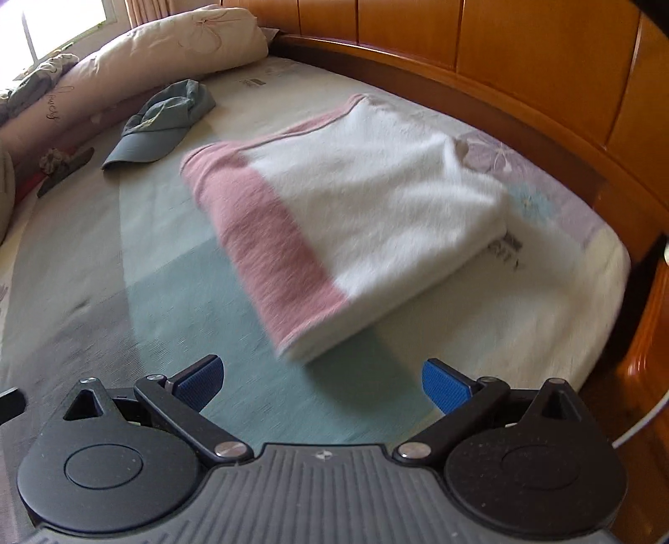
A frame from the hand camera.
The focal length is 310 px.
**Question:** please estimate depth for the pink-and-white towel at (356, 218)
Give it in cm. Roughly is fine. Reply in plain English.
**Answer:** Roughly 23 cm from the viewpoint.

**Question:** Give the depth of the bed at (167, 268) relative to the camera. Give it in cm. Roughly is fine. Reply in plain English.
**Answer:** It's about 27 cm away.

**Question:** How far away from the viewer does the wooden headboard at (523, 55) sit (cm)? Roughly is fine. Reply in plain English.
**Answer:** About 26 cm from the camera.

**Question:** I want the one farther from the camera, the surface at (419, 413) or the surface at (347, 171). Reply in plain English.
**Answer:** The surface at (347, 171), by depth.

